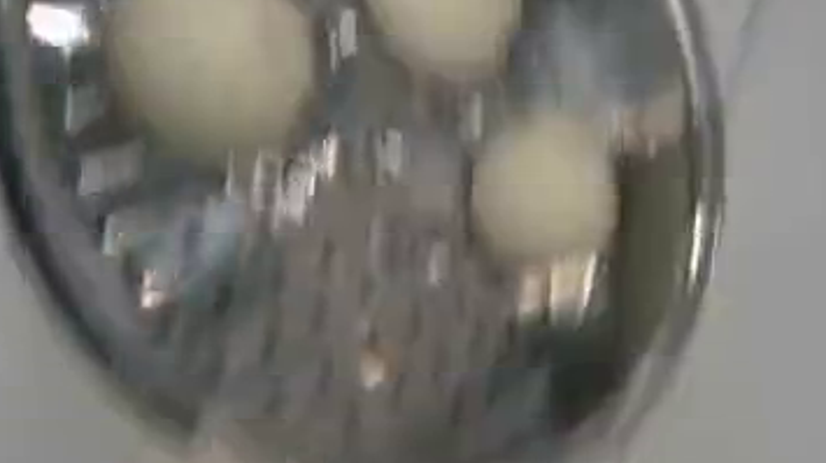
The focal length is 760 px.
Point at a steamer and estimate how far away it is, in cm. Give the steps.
Position in the image: (368, 338)
Opposite edges: (3, 197), (722, 197)
Apparent span = 722 - 3 = 719 px
Actual span ≈ 29.0 cm
Depth = focal length * actual span / apparent span = 760 * 29.0 / 719 = 30.7 cm
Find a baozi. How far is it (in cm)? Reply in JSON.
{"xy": [208, 36], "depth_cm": 25.2}
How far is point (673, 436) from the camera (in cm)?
59.2
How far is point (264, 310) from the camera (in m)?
0.306
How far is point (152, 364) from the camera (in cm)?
27.3
